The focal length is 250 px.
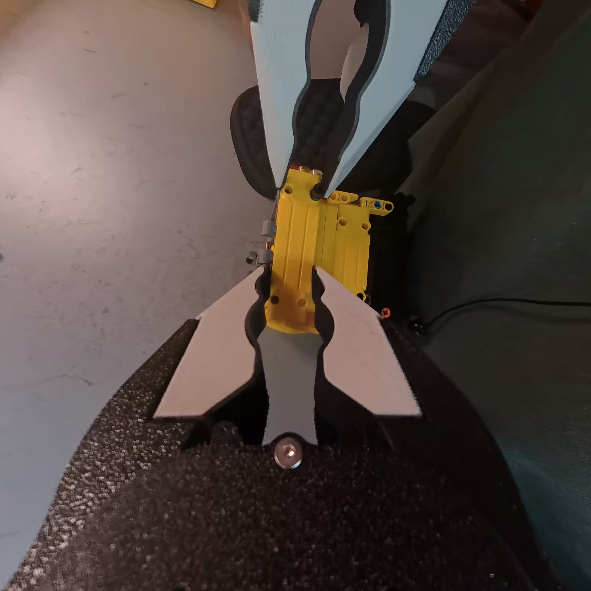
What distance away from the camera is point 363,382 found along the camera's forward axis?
7.2 cm

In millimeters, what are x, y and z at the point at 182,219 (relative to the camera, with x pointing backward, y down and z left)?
(-230, -71, 104)

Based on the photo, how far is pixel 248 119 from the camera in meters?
0.241

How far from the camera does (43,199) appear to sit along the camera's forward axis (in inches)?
8.21

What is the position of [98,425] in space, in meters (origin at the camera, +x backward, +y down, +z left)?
(-0.062, 0.032, 0.049)

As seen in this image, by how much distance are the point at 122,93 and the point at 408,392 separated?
342mm

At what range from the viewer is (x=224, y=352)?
8.1 cm

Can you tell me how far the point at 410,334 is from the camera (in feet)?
0.665

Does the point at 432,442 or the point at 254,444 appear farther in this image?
the point at 254,444

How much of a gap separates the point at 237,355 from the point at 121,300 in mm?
181

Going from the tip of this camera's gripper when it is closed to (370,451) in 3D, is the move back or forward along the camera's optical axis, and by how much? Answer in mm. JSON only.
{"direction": "back", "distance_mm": 101}

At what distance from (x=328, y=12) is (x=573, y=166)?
350 millimetres

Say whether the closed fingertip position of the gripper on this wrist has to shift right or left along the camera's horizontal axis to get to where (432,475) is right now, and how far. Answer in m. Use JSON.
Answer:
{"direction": "right", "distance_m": 0.027}

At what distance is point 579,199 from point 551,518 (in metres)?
0.164

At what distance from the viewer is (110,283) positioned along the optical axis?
20.8 centimetres

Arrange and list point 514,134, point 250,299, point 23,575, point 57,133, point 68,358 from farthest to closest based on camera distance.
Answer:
point 57,133 → point 68,358 → point 514,134 → point 250,299 → point 23,575

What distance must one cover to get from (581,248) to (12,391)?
14.49 inches

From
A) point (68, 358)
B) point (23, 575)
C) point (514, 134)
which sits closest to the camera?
point (23, 575)

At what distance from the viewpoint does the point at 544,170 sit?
0.143 metres

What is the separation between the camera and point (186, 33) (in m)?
0.264

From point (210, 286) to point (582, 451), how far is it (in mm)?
249

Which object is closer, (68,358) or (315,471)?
(315,471)

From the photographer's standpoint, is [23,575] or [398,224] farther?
[398,224]

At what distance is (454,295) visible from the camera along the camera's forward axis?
17.7cm

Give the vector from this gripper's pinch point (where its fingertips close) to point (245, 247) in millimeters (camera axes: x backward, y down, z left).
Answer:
(-84, -31, 48)

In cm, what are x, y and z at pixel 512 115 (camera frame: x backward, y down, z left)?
(-16.3, -11.8, -14.2)

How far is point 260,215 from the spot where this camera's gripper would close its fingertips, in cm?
11.9
